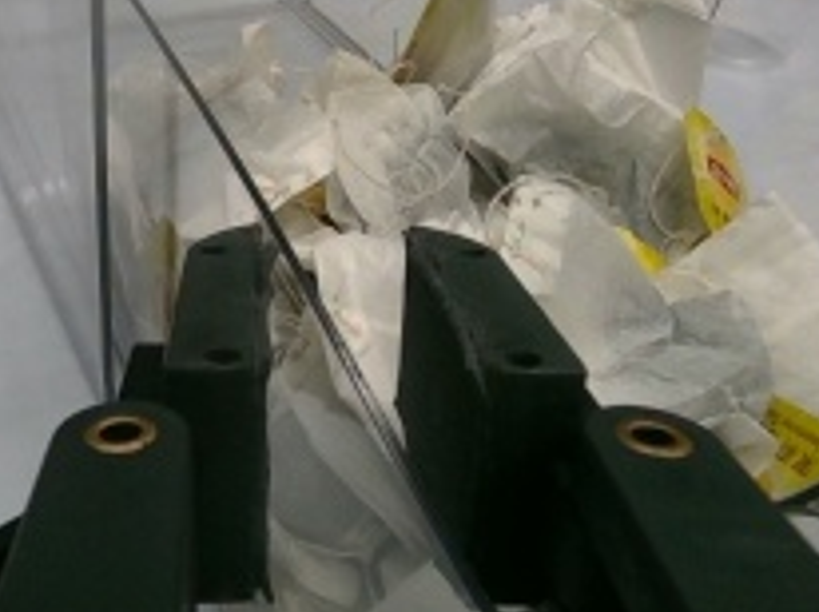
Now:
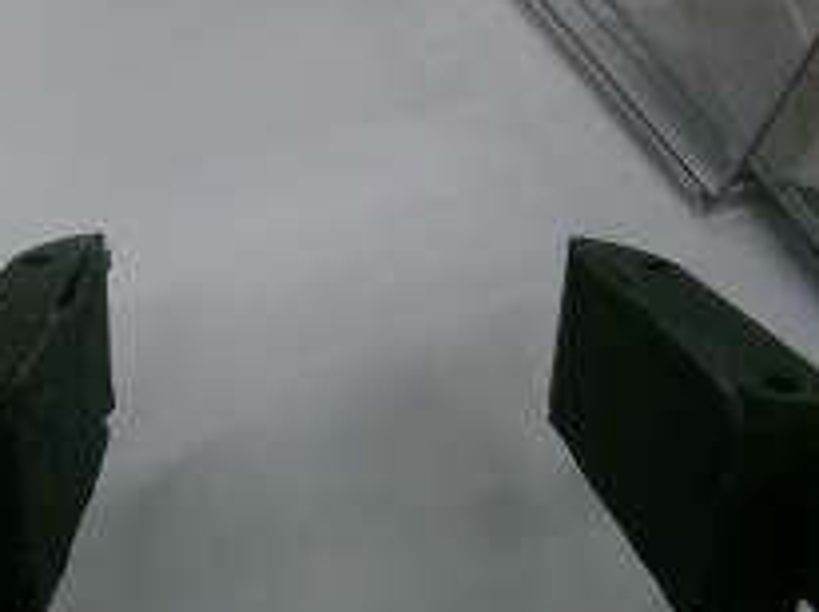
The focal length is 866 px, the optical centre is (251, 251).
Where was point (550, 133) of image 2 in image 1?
[26, 364]
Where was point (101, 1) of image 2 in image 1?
out of view
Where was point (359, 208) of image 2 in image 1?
out of view
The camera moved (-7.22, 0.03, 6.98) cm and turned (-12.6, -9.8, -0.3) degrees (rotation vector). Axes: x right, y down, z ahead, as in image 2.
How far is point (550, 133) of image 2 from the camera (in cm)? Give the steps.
Match in image 1: (26, 364)
Lens distortion: small
With the camera's turn undone = (26, 364) rotated by (12.6, 9.8, 0.3) degrees = (180, 171)
Shift in x = 180 - 550 = -370 px
Pixels from centre = 180 - 251 = -71 px
Depth = (focal length * move right - pixels from centre * move ahead) / shift = (866 * (-7.22) - (-71) * 6.98) / (-370) = (-6252.52 - (-495.58)) / (-370) = -5756.94 / (-370) = 15.6 cm
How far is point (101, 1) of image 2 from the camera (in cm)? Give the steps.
Match in image 1: out of view, so can't triangulate
Depth ≈ 18.0 cm
